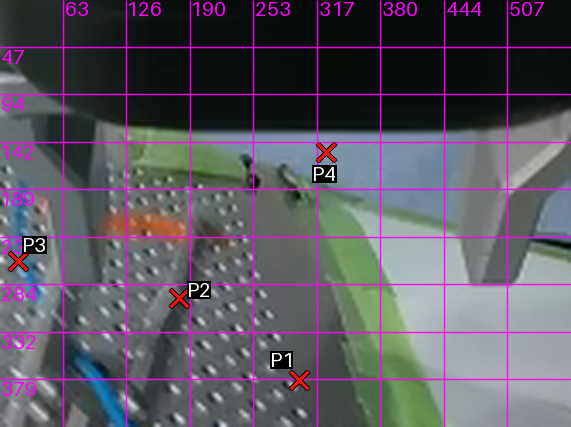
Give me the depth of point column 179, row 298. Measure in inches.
20.5
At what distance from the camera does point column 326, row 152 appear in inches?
30.8
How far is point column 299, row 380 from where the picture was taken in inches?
19.4
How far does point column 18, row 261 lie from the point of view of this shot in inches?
19.6
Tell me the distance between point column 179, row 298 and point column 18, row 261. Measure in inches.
3.2
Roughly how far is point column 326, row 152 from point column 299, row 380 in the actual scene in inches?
12.4
